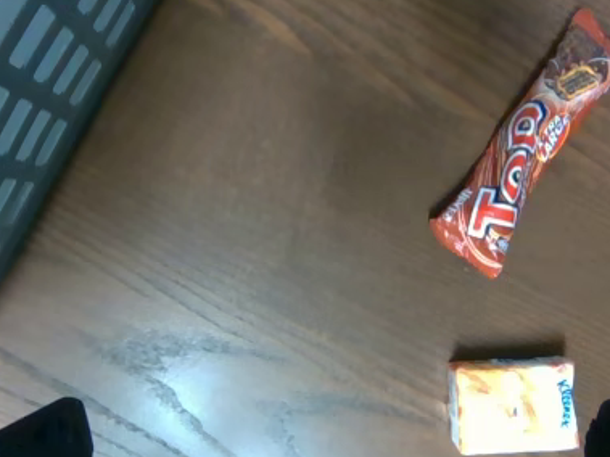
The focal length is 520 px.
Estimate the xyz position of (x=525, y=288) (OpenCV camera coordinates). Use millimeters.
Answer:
(143, 39, 330)

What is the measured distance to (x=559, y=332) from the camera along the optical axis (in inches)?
12.95

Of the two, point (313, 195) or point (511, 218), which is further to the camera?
point (313, 195)

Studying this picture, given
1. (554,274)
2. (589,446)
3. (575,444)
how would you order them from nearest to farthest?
(589,446) < (575,444) < (554,274)

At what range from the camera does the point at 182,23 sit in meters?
0.34

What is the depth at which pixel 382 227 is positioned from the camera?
0.33m

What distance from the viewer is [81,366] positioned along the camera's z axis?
0.33 metres

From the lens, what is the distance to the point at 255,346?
1.075 ft

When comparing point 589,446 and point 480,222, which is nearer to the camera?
point 589,446

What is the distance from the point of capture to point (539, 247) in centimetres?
33.1

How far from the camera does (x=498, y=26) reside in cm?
33.7

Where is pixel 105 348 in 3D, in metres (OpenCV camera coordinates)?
(-0.123, 0.074, 0.327)

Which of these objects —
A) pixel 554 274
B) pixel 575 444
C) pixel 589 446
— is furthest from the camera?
pixel 554 274

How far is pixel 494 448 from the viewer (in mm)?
297

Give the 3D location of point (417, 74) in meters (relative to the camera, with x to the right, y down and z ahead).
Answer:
(0.073, -0.099, 0.336)

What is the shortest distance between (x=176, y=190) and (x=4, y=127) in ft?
0.37

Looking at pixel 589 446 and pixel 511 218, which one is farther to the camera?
pixel 511 218

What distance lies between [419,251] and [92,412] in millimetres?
226

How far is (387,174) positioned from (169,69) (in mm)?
151

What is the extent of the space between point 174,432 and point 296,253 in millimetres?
134

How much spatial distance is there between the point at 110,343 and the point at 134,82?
0.16 metres

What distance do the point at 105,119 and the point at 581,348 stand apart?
33.8 centimetres

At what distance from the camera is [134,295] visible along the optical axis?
12.94 inches
